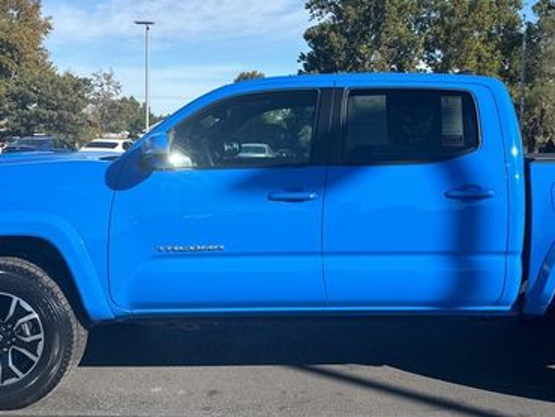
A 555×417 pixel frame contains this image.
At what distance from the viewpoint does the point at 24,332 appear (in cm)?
428

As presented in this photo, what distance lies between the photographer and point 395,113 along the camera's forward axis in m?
4.22

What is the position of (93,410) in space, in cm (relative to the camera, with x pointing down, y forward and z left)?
(115, 429, 104)

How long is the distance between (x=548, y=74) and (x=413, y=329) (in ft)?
130

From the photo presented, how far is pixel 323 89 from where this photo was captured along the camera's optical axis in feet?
13.9

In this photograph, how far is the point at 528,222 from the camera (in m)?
3.99

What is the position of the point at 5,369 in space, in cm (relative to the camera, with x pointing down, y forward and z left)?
(91, 432, 154)

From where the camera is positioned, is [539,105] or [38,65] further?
[38,65]

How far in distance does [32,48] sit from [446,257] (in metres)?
71.2

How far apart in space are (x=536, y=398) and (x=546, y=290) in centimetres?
72

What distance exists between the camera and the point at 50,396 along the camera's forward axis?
451cm

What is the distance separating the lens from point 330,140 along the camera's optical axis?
13.6 ft

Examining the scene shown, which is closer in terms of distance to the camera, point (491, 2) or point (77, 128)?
point (491, 2)

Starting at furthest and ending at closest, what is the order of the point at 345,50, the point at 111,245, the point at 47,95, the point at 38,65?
the point at 38,65 → the point at 47,95 → the point at 345,50 → the point at 111,245

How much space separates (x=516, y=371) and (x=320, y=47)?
36515mm

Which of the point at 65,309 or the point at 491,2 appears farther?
the point at 491,2

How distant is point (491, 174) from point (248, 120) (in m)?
1.48

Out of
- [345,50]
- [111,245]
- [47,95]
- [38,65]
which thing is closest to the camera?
[111,245]

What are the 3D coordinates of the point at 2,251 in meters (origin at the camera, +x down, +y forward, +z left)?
(0.24, 4.42, 1.62)

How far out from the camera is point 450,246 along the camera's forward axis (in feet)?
13.1

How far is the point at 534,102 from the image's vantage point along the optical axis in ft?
134

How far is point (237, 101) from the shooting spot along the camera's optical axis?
4298mm

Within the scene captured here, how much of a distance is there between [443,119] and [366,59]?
3480 centimetres
